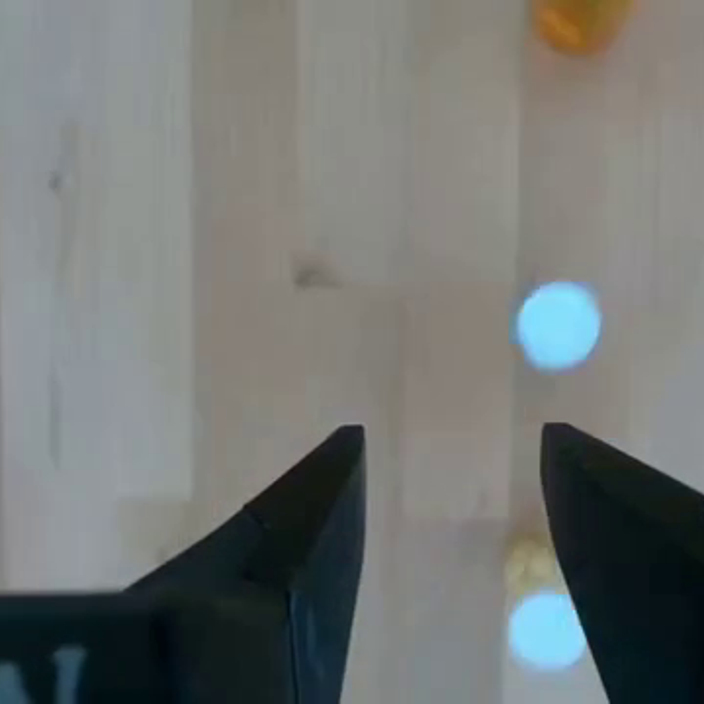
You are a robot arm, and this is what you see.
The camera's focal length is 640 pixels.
L/R of the yellow bottle at pixel 587,36 w.r.t. gripper ... right
forward gap from the gripper tips along the approach axis to the yellow bottle at pixel 587,36 ... 18.4cm
the yellow bottle at pixel 587,36 height off gripper centerline, wrist view ... up 8.5cm
